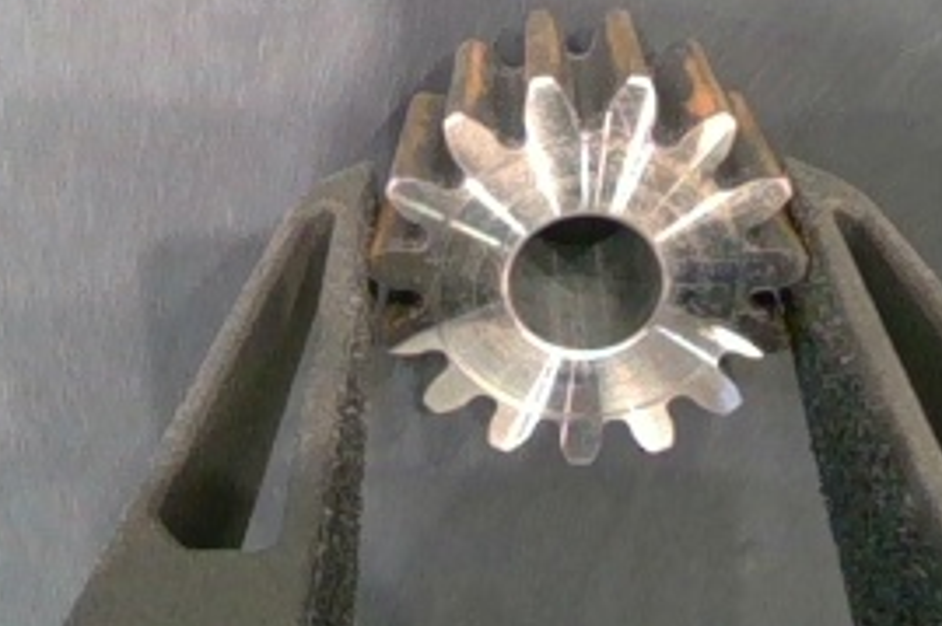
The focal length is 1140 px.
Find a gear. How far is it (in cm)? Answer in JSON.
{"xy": [586, 250], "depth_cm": 11.7}
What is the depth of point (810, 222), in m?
0.109
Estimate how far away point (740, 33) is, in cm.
13.2
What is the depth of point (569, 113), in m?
0.108
